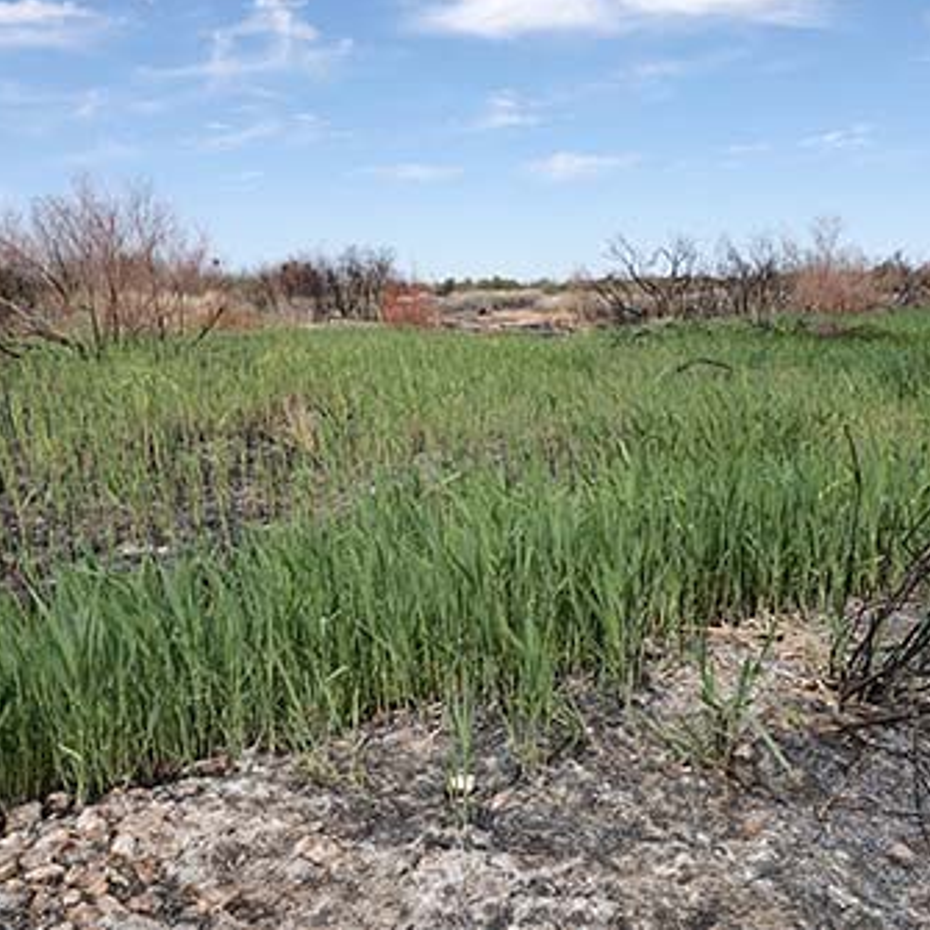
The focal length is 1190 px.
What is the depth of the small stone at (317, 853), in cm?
207.8
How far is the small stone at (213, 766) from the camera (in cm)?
239.3
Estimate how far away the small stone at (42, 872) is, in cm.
204.5
